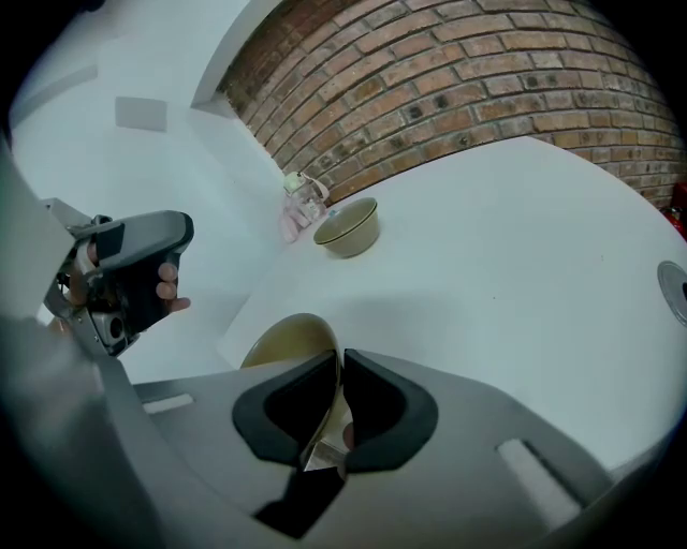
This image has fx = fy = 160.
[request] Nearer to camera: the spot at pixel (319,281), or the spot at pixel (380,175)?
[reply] the spot at pixel (319,281)
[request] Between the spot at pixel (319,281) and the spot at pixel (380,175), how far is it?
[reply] 43.0 centimeters
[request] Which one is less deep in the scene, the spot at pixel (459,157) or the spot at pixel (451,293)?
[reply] the spot at pixel (451,293)
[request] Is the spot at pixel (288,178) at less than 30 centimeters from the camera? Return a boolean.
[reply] false
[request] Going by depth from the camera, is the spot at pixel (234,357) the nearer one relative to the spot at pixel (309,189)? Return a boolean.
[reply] true
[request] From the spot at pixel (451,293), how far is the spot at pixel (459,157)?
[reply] 42.9 centimeters
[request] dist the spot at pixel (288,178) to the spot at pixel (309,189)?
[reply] 8.2 centimeters
